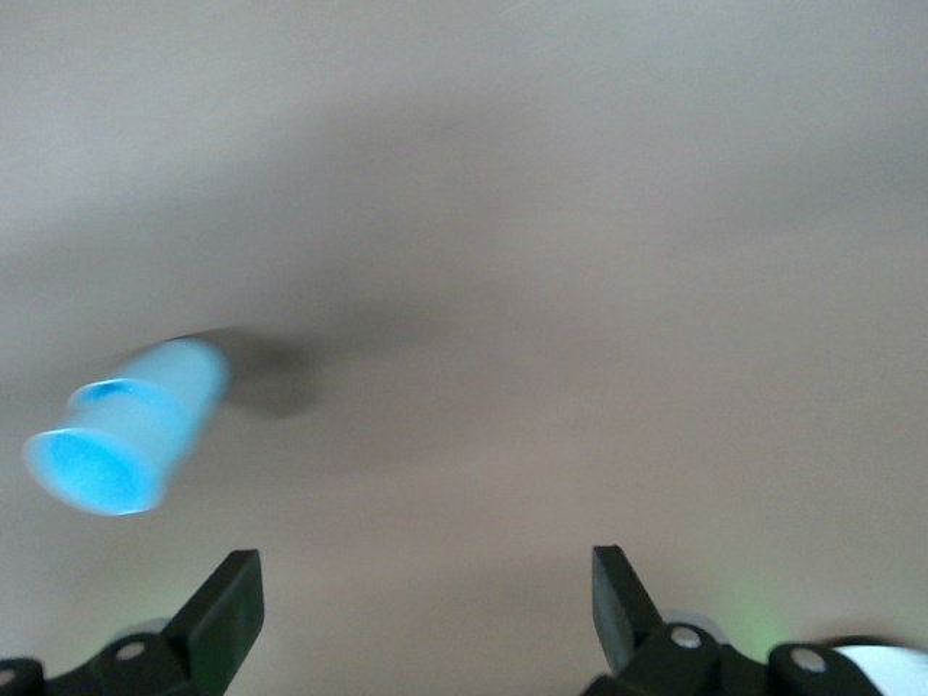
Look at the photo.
From the wrist camera view, how far is the blurred blue cup from the fingertips in mm? Just the number.
252
